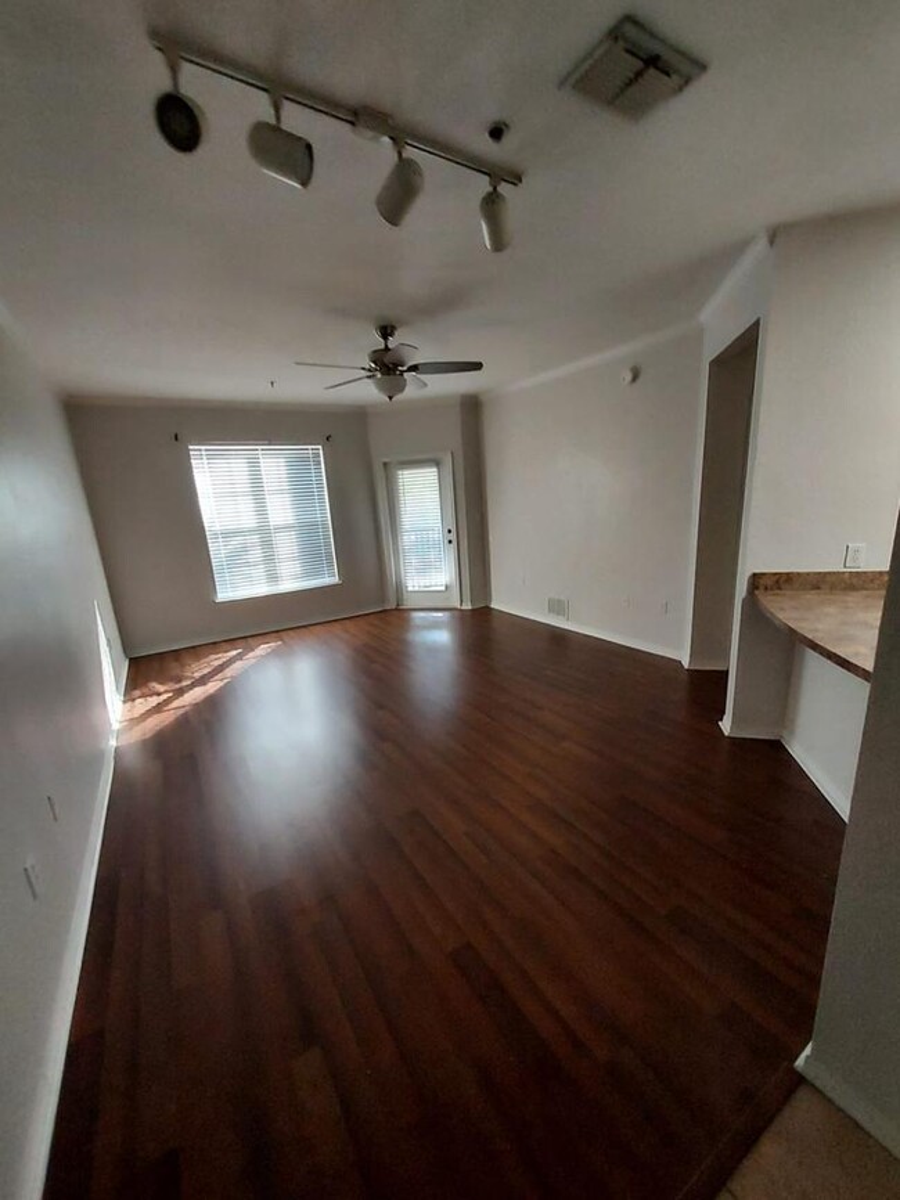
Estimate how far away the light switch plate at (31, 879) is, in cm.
134.5
